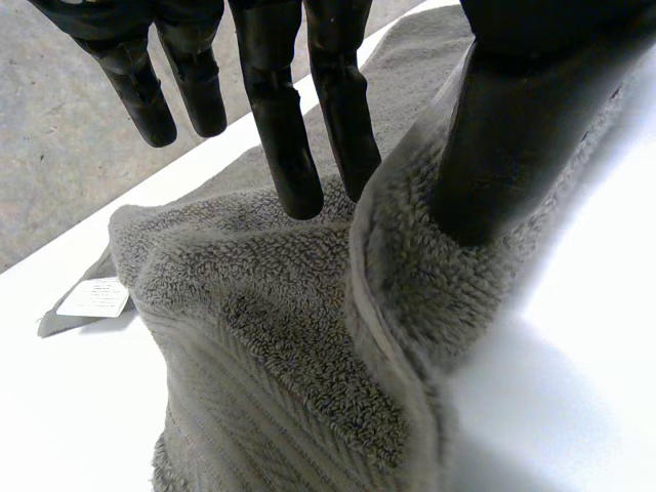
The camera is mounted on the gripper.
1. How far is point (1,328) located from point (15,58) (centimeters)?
Looks like 36.9 centimeters.
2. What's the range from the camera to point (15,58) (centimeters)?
52.1 centimeters or so.
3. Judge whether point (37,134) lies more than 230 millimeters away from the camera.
Yep.
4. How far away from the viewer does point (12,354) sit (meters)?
0.334 meters, roughly.
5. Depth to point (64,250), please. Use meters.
It's 0.523 meters away.
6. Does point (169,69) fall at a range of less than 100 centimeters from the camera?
Yep.
